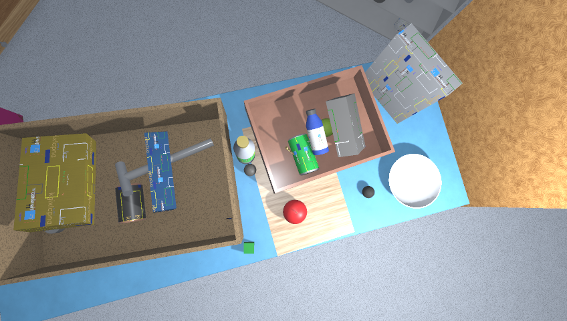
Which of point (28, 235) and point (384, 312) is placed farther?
point (384, 312)

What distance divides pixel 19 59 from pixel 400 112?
1946 mm

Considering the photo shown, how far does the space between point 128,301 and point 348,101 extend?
4.774 ft

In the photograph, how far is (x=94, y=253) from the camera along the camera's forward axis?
0.95 meters

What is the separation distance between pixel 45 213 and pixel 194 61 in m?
1.21

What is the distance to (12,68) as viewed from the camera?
1.67 metres

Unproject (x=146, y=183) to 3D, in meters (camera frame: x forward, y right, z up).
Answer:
(0.987, -0.430, -0.072)

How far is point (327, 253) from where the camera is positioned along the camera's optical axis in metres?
1.68

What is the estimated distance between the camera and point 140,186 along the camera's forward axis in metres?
0.94

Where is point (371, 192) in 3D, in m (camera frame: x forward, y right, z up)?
(1.006, 0.280, -0.103)

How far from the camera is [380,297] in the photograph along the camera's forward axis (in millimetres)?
1676

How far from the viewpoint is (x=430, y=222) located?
175.3cm

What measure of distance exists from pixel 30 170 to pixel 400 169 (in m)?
1.06

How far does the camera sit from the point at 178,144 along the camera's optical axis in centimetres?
101.1

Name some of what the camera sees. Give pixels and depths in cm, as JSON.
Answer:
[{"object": "box", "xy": [55, 182], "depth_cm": 78.6}, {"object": "hammer", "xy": [144, 170], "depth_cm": 91.1}, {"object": "ball", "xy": [368, 192], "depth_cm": 100.6}, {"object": "can", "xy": [303, 154], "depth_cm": 97.4}]

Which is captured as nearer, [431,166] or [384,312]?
[431,166]

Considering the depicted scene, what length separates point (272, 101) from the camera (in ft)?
3.45
